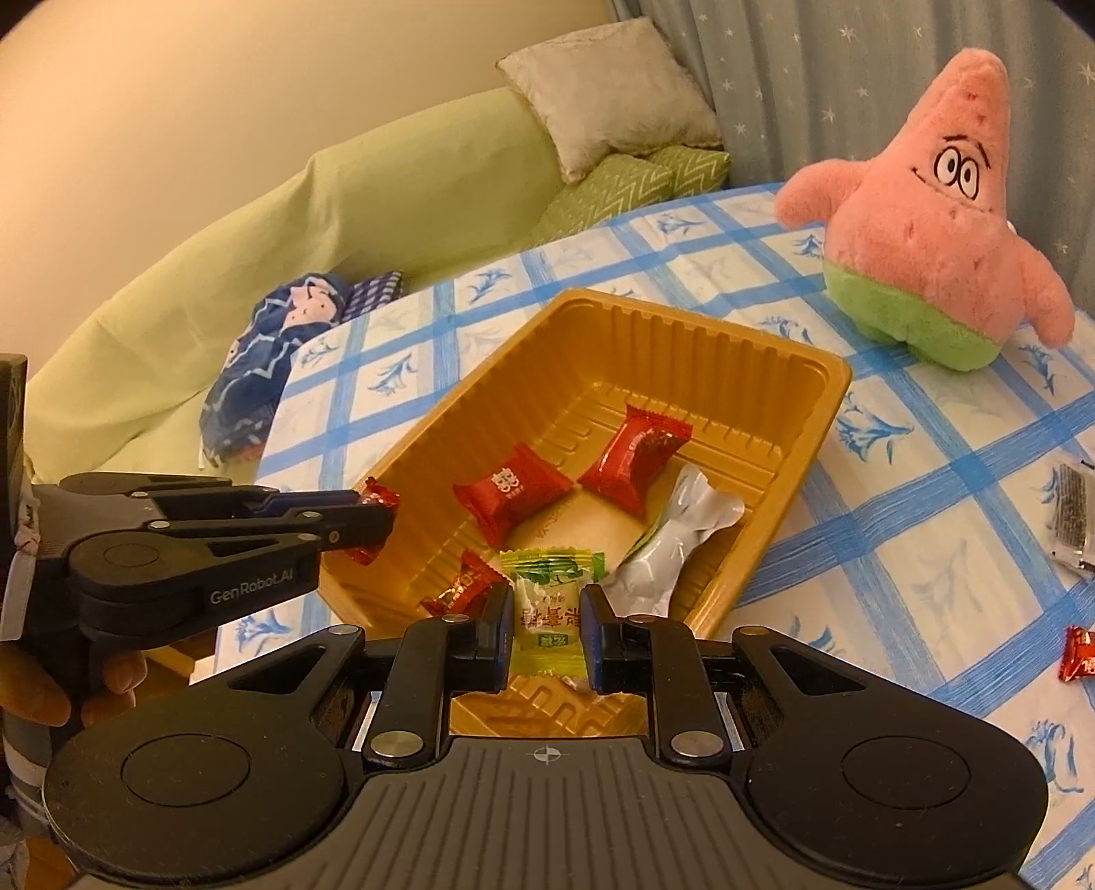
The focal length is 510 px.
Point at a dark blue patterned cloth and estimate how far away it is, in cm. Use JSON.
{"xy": [313, 304], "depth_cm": 105.5}
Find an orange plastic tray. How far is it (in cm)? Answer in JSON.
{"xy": [758, 397], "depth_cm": 29.8}
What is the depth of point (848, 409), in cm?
30.2
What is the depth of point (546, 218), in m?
1.119
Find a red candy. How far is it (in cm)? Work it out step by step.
Location: (640, 449)
Edge pixels: (611, 500), (659, 414)
Apparent size = sqrt((659 - 611)**2 + (500 - 414)**2) = 98 px
Real size ~ 6.1 cm
Distance = focal length * real size / apparent size = 510 * 6.1 / 98 = 31.7 cm
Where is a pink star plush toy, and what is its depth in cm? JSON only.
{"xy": [929, 267], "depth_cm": 23.3}
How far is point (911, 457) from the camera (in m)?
0.265
